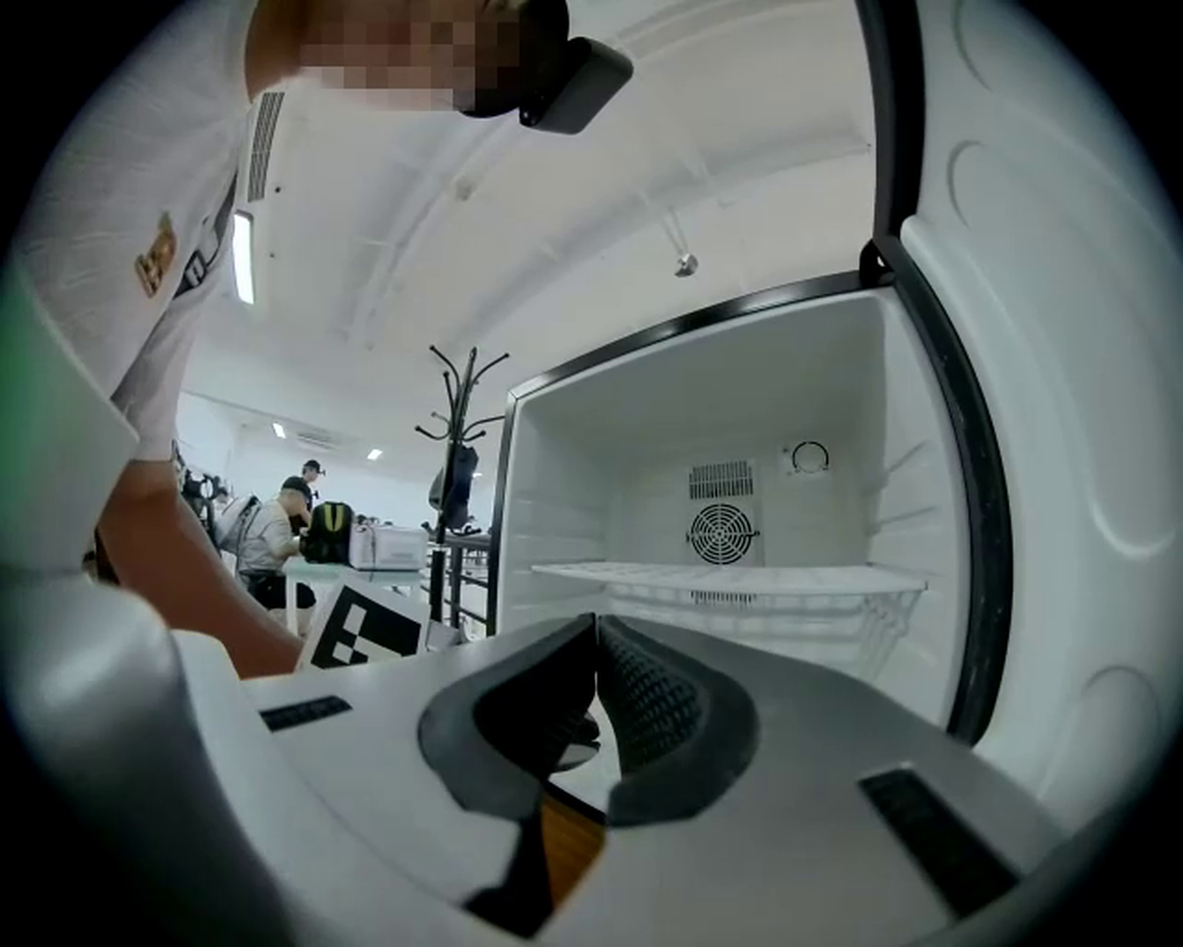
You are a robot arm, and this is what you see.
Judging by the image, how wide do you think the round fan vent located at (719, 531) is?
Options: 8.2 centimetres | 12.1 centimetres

8.2 centimetres

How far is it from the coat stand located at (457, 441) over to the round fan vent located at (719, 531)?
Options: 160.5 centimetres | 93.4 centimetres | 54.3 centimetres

93.4 centimetres

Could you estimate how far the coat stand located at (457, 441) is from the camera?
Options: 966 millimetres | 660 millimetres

966 millimetres

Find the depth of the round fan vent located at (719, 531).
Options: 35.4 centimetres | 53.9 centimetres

35.4 centimetres

